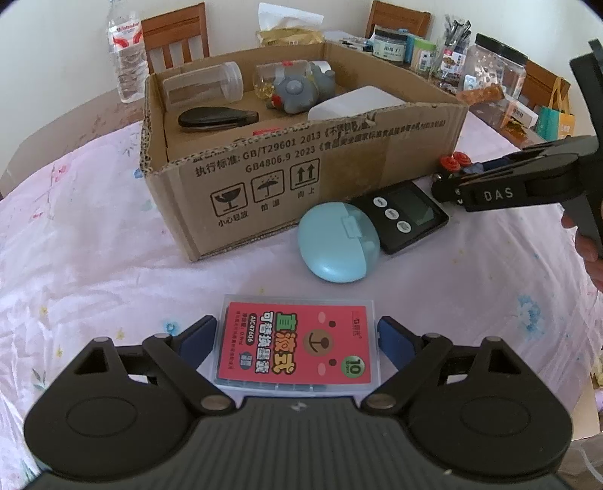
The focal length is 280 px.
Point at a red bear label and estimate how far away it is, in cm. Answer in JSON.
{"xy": [297, 345], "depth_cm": 13.6}
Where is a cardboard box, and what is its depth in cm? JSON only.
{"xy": [301, 177], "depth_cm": 16.5}
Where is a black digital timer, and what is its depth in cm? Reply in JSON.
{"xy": [406, 213], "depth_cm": 19.8}
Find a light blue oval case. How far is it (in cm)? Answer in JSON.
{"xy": [337, 242], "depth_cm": 16.5}
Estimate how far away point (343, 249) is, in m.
0.16
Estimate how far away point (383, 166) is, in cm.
19.2
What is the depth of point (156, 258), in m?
0.18
